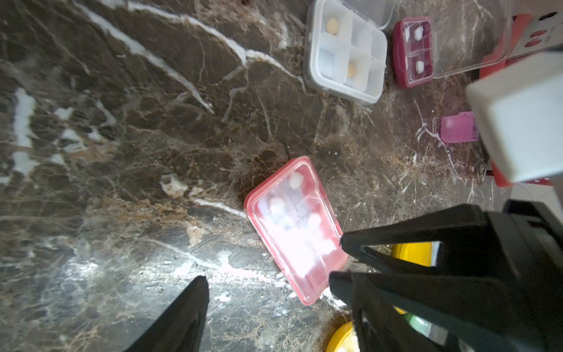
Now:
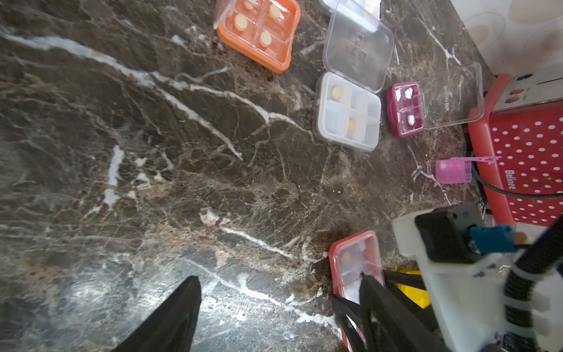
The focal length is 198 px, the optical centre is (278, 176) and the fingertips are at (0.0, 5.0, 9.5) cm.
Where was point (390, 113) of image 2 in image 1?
[397, 58]
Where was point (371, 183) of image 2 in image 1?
[372, 143]
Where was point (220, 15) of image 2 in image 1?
out of view
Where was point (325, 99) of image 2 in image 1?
[319, 32]
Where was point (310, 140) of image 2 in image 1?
[300, 89]
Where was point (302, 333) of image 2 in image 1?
[295, 308]
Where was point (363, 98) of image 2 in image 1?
[367, 32]
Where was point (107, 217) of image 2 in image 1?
[23, 191]
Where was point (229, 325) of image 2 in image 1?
[211, 308]
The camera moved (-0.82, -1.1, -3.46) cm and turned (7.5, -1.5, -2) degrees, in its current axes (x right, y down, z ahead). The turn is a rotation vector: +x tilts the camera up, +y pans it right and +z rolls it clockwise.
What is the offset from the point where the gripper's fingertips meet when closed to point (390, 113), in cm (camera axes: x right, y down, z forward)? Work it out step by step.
Same point in image 1: (397, 58)
Lens distortion: small, but non-square pixels can throw off triangulation
Depth by eye ~ 26.8 cm
Right of the camera ~ 15.2 cm
Down from the camera ~ -8.0 cm
Offset = (right, down, depth) - fingertips = (15.2, -8.0, 26.8) - (0.0, 5.0, 9.5) = (15.2, -13.0, 17.3) cm
Between the fingers? no
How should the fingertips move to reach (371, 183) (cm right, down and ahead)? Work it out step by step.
Same point in image 1: (372, 143)
Lens distortion: small, but non-square pixels can throw off triangulation
Depth by eye ~ 26.6 cm
Right of the camera = (x - centre x) * depth / focal length = (371 - 278) * 26.6 / 198 = 12.5 cm
Down from the camera = (y - centre y) * depth / focal length = (183 - 176) * 26.6 / 198 = 0.9 cm
Offset = (right, down, depth) - fingertips = (12.5, 0.9, 26.6) - (0.0, 5.0, 9.5) = (12.5, -4.1, 17.1) cm
Between the fingers? no
